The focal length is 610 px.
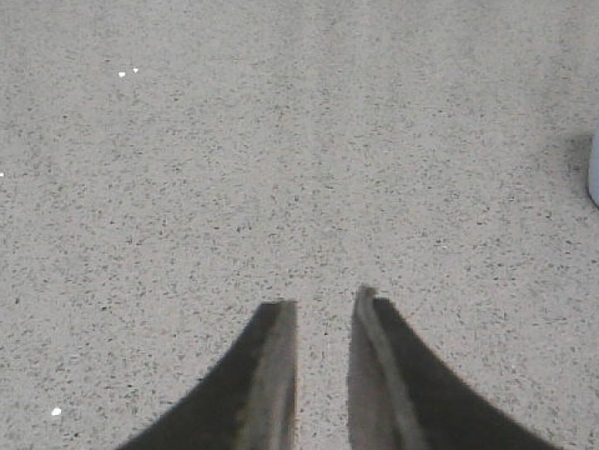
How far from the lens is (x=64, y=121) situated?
0.46 metres

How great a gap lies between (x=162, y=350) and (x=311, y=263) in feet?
0.31

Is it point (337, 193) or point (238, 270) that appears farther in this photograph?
point (337, 193)

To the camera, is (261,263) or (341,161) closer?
(261,263)

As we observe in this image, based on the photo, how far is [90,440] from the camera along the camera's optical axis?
0.955 ft

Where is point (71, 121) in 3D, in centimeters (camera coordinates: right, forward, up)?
(-16.7, 45.6, 7.6)

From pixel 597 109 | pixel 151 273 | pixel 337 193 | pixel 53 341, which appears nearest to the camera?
pixel 53 341

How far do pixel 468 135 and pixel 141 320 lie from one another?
0.26m

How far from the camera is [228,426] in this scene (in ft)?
0.24

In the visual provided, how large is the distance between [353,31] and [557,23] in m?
0.19

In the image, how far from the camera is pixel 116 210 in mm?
392

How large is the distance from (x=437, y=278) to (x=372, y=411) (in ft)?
0.87

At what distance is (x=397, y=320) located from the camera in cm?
10.4

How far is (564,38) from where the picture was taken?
533mm

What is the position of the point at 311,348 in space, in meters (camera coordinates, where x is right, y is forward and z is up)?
(0.006, 0.322, -0.064)

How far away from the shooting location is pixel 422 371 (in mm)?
87

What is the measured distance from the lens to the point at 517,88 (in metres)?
0.48

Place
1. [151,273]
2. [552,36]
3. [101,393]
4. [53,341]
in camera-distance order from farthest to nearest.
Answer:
1. [552,36]
2. [151,273]
3. [53,341]
4. [101,393]

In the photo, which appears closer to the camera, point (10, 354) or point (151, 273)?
point (10, 354)

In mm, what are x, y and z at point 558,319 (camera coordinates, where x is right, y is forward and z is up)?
(140, 331, -51)

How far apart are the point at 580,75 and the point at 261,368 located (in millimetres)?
488

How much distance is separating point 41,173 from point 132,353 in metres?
0.16

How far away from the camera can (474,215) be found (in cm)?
38.5
